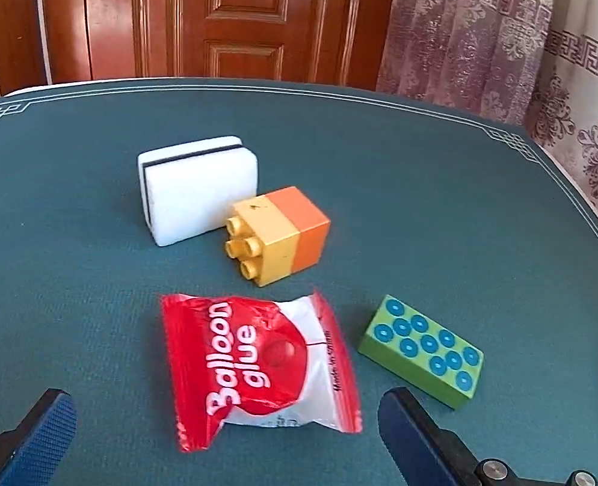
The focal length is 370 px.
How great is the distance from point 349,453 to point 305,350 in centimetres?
4.8

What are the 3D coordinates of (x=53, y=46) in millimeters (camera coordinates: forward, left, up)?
(696, 586, 533)

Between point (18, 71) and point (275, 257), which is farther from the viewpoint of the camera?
point (18, 71)

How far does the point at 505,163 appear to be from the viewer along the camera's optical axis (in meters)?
0.373

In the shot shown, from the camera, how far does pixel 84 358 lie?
138 mm

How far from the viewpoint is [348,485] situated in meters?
0.122

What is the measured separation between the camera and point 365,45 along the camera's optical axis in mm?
839

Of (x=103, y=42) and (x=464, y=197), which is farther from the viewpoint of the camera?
(x=103, y=42)

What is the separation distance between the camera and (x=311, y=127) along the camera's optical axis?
0.328 m

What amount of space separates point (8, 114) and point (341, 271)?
38.2cm

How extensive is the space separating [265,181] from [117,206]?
0.331 feet

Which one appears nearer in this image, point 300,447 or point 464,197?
point 300,447

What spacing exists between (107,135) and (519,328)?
0.339 meters

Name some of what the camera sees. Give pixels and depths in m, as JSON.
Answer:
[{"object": "red balloon-glue packet", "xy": [263, 370], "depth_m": 0.131}, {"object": "tabletop", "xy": [47, 282], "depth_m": 0.161}]

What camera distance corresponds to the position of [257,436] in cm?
13.1

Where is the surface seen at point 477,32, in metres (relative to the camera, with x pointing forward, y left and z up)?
(0.438, -0.276, 0.312)

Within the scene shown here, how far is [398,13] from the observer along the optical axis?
67.1 centimetres

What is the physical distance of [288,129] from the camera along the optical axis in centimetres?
31.7
